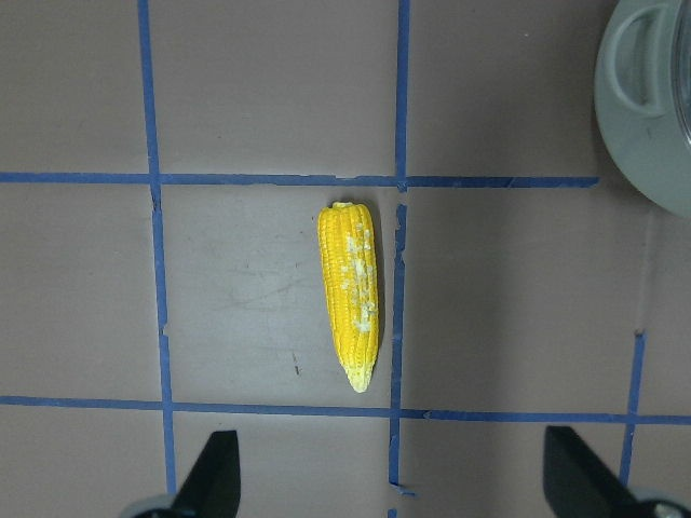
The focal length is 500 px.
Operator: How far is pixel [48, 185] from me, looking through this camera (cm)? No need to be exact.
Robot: 49 centimeters
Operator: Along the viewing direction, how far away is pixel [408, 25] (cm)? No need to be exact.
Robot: 45 centimeters
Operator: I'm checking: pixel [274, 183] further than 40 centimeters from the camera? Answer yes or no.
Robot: Yes
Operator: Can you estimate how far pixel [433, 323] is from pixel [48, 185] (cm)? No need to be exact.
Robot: 41 centimeters
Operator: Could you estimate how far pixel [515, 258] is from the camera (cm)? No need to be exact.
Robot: 49 centimeters
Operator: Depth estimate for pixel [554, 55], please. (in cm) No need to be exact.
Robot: 45 centimeters
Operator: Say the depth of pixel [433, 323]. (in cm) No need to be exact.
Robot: 50 centimeters
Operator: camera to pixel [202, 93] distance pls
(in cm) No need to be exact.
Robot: 47 centimeters
